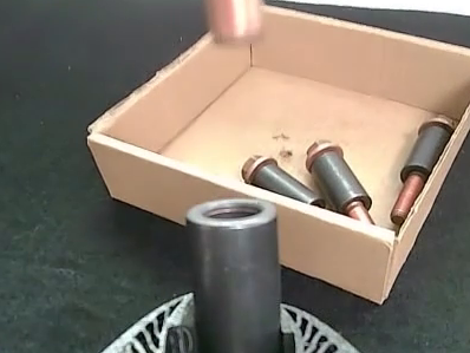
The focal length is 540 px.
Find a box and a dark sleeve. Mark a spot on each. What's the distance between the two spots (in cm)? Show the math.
Box: at (151, 185), depth ≈ 26.5 cm
Dark sleeve: at (233, 274), depth ≈ 11.2 cm
Offset in the image plane ≈ 5.4 cm
Depth offset = 26.5 - 11.2 = 15.3 cm
Total distance = √(offset in the image plane² + depth offset²) = √(5.4² + 15.3²) = 16.2 cm
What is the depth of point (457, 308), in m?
0.234
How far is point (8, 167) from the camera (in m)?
0.332
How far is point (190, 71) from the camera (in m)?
0.320
